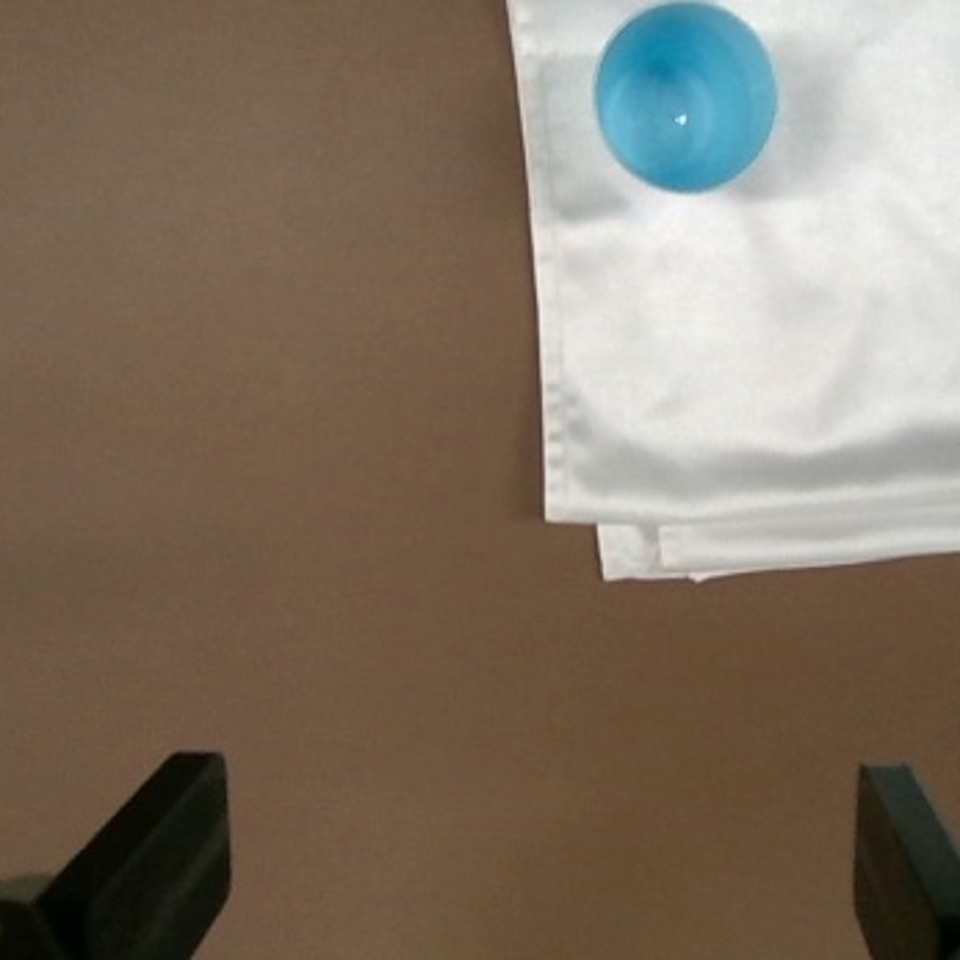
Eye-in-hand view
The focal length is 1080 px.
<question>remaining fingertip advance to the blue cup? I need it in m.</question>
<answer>0.272</answer>
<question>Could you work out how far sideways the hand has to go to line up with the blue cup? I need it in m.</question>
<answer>right by 0.040</answer>
